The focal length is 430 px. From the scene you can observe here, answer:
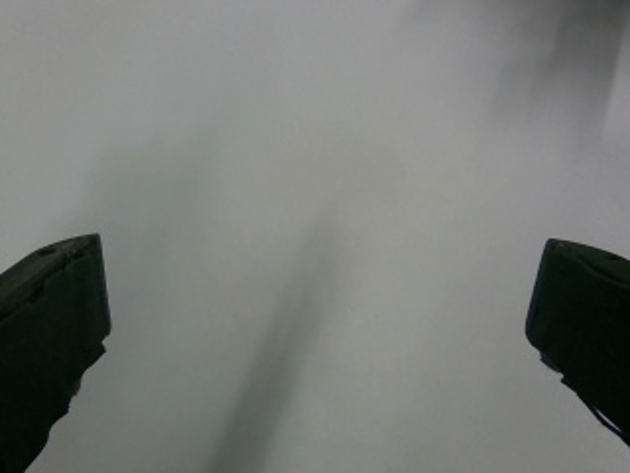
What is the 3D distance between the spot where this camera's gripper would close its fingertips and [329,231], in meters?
0.10

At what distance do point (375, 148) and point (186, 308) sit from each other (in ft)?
0.43

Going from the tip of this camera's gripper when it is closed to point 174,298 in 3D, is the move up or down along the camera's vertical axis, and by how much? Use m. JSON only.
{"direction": "down", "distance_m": 0.022}

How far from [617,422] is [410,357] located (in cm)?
13.4

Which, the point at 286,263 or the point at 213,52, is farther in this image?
the point at 213,52

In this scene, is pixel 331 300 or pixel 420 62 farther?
pixel 420 62

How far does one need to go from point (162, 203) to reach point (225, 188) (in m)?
0.03

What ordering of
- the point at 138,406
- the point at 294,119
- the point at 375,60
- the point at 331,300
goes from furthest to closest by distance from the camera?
1. the point at 375,60
2. the point at 294,119
3. the point at 331,300
4. the point at 138,406

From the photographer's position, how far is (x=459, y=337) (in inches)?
8.33

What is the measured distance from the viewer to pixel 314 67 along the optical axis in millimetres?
249

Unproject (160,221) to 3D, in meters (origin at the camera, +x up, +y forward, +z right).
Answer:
(0.007, 0.206, -0.077)

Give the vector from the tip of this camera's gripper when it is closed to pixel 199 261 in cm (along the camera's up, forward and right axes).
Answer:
(-0.4, 8.9, -5.5)

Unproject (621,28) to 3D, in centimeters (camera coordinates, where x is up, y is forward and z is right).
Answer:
(13.3, 29.0, 19.5)

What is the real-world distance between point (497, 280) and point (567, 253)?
0.492ft

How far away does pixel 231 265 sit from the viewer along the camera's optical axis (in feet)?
0.67

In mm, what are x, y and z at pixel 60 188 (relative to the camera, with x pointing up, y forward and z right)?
(24, 203, -128)

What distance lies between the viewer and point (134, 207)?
20.6 centimetres

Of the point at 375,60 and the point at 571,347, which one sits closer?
the point at 571,347

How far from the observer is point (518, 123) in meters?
0.26

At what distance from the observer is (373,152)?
0.778 feet

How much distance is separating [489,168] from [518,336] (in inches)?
3.56

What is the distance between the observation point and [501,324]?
8.55 inches

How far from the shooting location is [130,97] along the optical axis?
0.739 feet

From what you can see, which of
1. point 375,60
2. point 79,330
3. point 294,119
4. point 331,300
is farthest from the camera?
point 375,60

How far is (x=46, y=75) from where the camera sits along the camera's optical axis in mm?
221

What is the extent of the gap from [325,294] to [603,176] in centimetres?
17.4

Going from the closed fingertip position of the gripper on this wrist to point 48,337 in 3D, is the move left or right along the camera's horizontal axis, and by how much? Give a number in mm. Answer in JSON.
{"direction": "left", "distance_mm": 43}
